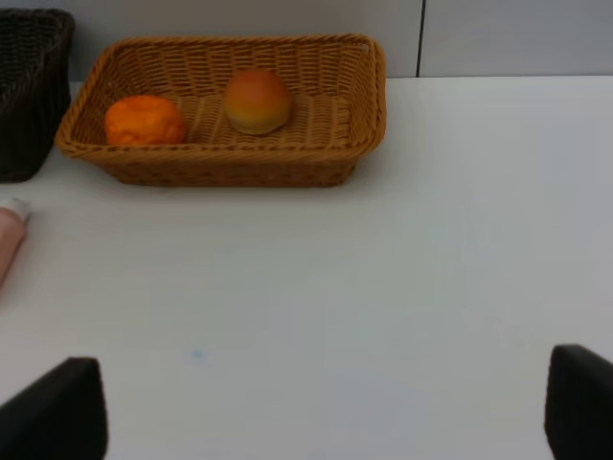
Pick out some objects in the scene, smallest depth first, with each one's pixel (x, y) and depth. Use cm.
1. orange fruit: [142, 119], 51.7 cm
2. round bread bun: [258, 102], 56.0 cm
3. black wicker basket: [34, 44], 61.9 cm
4. brown wicker basket: [336, 83], 62.3 cm

